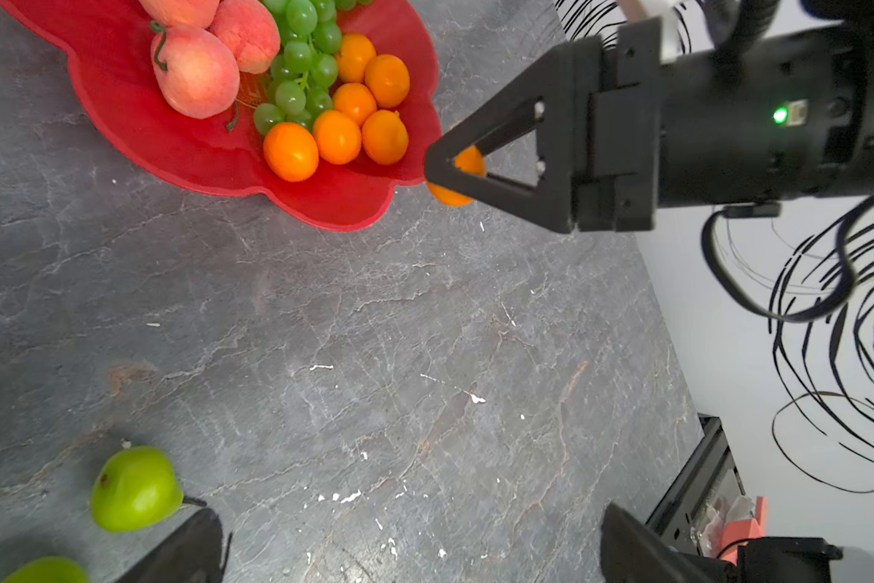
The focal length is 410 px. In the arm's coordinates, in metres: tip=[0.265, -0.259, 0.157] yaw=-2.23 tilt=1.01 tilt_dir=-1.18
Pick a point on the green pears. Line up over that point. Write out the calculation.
Green pears: pixel (136, 489)
Spot straight below the gripper: (228, 485)
Offset right in the picture ≈ -0.043 m
Offset up in the picture ≈ 0.002 m
Picture right, in the arm's axes = (cos(yaw), sin(yaw)) = (cos(-2.23), sin(-2.23)) = (-0.612, -0.790)
Picture up, in the arm's axes = (-sin(yaw), cos(yaw)) = (0.790, -0.612)
Move = offset right × picture right + offset up × picture up = -0.043 × (-0.612, -0.790) + 0.002 × (0.790, -0.612) = (0.028, 0.033) m
New position = tip + move = (0.265, -0.259) + (0.028, 0.033) = (0.293, -0.226) m
Length of the move = √(0.028² + 0.033²) = 0.043 m
Lined up to begin with (within 0.02 m)? 0.043 ≥ 0.02, so no
